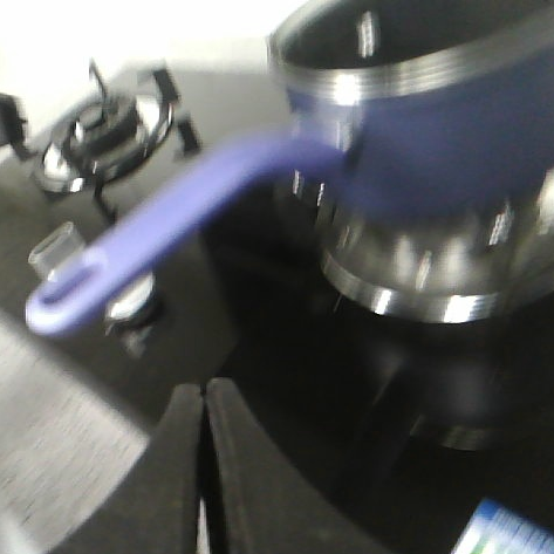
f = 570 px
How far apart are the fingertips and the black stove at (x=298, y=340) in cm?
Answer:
25.9 centimeters
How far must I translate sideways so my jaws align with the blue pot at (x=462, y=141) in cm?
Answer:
11.8 centimeters to the right
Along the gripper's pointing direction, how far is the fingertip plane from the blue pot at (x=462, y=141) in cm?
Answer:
16.7 centimeters
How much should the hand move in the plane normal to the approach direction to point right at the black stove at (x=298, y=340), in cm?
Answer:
6.1 centimeters to the right, then 10.2 centimeters down
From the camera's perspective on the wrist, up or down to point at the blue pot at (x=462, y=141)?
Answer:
Up
